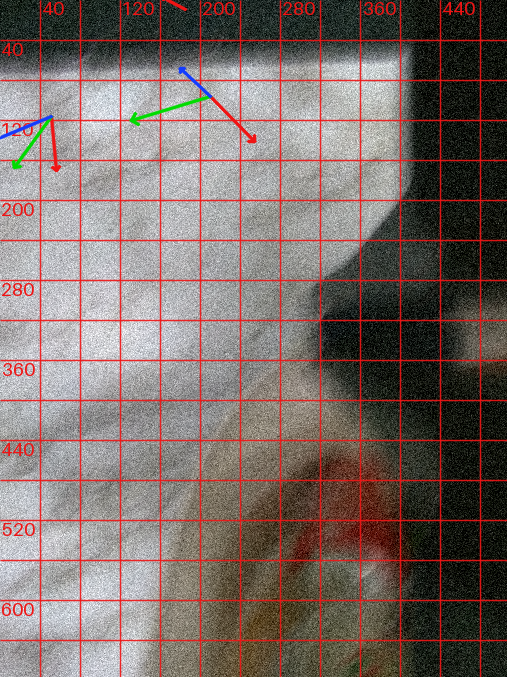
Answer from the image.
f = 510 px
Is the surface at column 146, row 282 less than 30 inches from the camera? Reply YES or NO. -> YES
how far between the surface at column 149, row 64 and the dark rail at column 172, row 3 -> 1.8 inches
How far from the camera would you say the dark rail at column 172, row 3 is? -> 13.6 inches
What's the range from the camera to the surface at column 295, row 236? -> 14.2 inches
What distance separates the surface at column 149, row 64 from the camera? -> 13.9 inches
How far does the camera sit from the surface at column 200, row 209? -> 14.4 inches
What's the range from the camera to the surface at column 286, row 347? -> 14.7 inches
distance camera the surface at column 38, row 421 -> 15.9 inches
